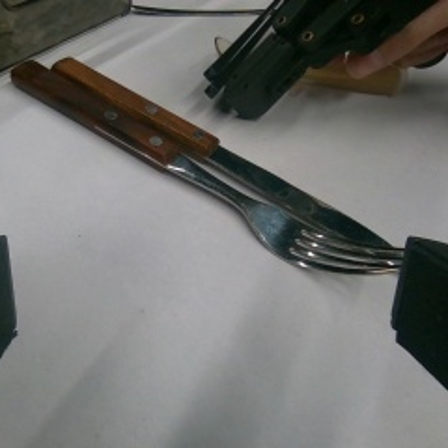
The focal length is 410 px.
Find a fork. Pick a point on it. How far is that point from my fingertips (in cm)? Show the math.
Where the fingertips would meet: at (200, 251), depth: about 11.4 cm
Fork: at (301, 245), depth: about 16.9 cm
Forward = object depth - fingertip depth = 16.9 - 11.4 = 5.5 cm
Right of the fingertips: about 4.7 cm
Down from the fingertips: about 0.1 cm
Total distance = sqrt(forward^2 + right^2 + down^2) = sqrt(5.5^2 + 4.7^2 + 0.1^2) = 7.2 cm
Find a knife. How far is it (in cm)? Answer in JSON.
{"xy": [310, 210], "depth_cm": 18.1}
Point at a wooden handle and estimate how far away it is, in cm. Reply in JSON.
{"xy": [195, 139], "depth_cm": 19.3}
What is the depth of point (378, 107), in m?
0.256
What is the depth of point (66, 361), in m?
0.129
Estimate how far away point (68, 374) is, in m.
0.127
